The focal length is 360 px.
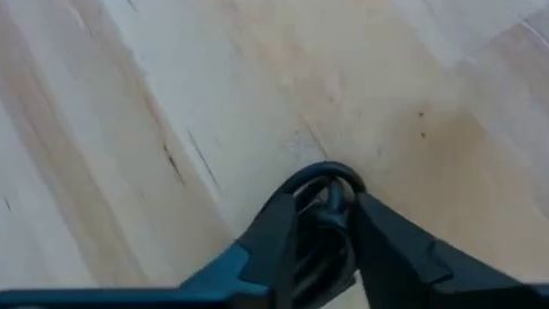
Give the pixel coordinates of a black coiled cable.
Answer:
(322, 189)

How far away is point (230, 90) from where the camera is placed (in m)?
0.130

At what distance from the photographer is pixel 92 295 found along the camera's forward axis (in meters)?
0.036

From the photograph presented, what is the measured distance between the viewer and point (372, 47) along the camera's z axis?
0.361ft

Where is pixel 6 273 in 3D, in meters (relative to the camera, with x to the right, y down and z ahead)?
(-0.127, 0.056, 0.181)

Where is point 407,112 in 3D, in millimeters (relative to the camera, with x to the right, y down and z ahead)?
(40, -13, 107)

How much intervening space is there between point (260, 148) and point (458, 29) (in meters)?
0.071

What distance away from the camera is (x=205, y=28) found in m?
0.133

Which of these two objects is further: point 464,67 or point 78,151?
point 78,151

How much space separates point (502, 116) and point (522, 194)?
0.022 metres

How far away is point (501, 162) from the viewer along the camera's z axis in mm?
97

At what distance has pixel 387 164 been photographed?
11.0cm

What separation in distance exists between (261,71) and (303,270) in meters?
0.066

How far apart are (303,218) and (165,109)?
7.0 centimetres

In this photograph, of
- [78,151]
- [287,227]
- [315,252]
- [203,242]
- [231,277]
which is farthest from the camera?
[78,151]

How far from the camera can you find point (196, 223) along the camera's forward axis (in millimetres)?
138

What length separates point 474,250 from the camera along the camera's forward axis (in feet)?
0.331

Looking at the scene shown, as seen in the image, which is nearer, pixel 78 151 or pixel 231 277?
pixel 231 277
